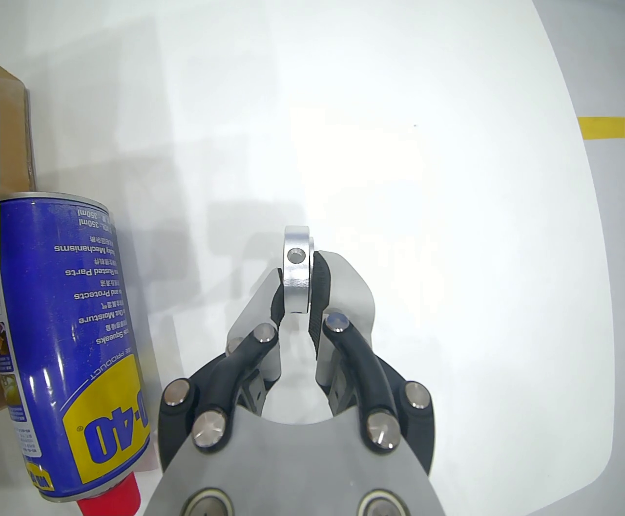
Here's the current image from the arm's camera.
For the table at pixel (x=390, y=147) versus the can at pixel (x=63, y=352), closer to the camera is the can.
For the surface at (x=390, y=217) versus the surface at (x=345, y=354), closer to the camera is the surface at (x=345, y=354).
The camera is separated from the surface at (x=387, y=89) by 179 millimeters.
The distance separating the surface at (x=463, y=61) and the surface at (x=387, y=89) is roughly 74 millimeters.
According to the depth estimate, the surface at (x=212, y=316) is 169 millimeters from the camera.
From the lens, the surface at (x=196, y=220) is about 170 millimeters away.
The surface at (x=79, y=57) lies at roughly 168 millimeters from the camera.
